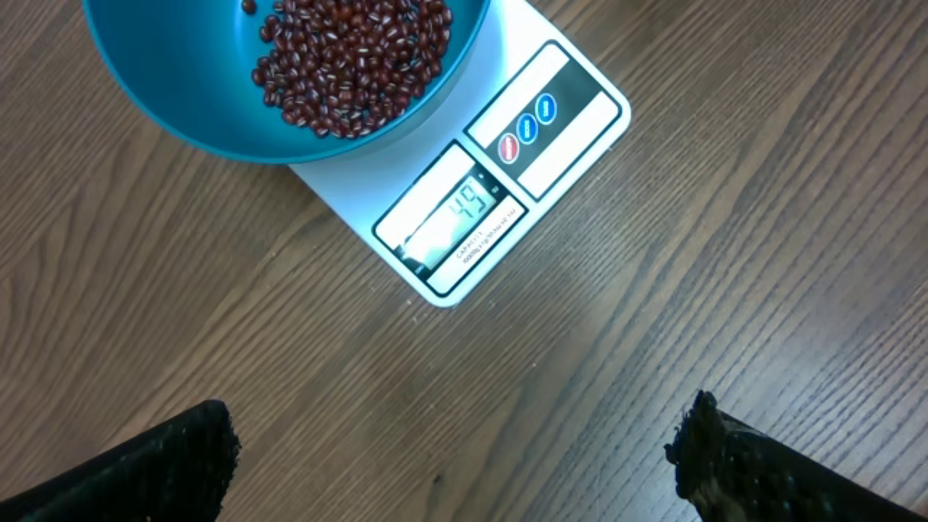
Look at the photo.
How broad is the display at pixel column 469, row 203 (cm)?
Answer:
Maybe 2.0cm.
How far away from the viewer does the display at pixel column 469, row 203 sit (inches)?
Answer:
Estimated at 10.0in.
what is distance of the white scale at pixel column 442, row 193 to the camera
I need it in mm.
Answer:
About 254mm from the camera.
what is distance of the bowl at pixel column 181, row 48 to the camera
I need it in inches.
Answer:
It's roughly 8.8in from the lens.
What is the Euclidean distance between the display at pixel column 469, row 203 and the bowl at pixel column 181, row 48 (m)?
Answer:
Around 0.158m.
